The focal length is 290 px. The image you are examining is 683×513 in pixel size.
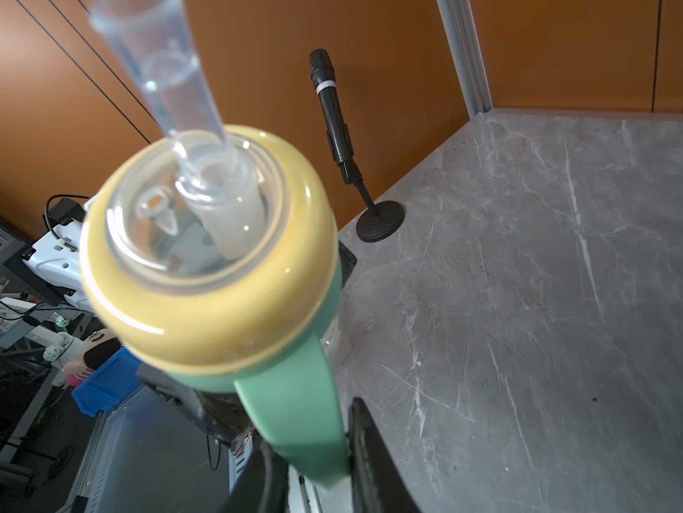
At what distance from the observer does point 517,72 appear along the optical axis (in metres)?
0.662

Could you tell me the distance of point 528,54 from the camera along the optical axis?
2.033ft

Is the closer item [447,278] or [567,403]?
[567,403]

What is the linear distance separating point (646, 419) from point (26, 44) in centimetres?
92.6

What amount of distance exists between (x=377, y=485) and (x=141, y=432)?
80.4cm

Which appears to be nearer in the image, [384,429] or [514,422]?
[514,422]

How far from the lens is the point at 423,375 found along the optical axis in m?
0.399

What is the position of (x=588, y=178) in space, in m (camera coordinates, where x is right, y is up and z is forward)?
(0.376, 0.113, 0.470)

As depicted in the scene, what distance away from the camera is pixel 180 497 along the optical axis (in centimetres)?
46.4

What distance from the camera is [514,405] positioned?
33.2cm

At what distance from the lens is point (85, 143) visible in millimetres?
508

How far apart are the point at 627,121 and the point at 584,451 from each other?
49.5 cm

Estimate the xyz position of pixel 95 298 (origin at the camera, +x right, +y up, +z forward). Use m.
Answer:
(-0.052, -0.008, 0.057)

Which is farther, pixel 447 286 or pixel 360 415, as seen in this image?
pixel 447 286

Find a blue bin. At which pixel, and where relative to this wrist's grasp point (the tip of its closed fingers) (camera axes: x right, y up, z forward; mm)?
[109, 382], offset (-609, -263, 622)

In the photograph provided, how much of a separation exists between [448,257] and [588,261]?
0.177 metres

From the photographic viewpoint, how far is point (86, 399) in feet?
2.332

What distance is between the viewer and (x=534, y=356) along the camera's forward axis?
0.352 m
